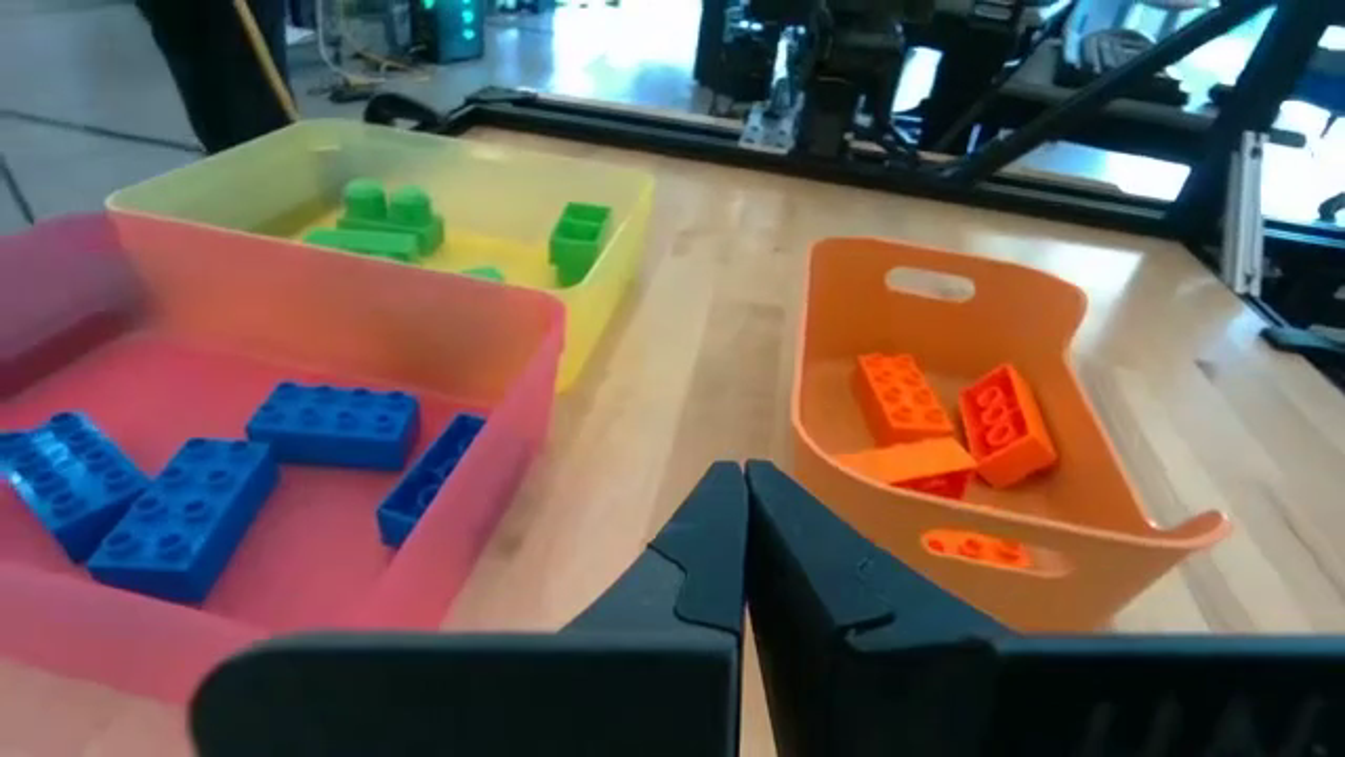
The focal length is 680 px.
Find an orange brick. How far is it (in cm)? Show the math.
Location: (927, 465)
Endpoints: (864, 450), (971, 472)
Size in pixels = √((971 - 864)² + (472 - 450)²) = 109 px
Physical size ≈ 4.6 cm
Depth = focal length × physical size / size in pixels = 680 × 4.6 / 109 = 28.7 cm
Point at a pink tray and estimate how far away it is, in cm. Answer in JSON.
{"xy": [152, 337], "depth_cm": 35.5}
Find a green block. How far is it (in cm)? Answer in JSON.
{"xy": [375, 213], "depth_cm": 45.0}
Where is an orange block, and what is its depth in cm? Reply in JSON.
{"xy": [1011, 442], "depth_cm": 31.5}
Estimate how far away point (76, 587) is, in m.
0.167
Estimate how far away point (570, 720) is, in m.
0.036
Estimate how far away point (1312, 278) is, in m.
0.651
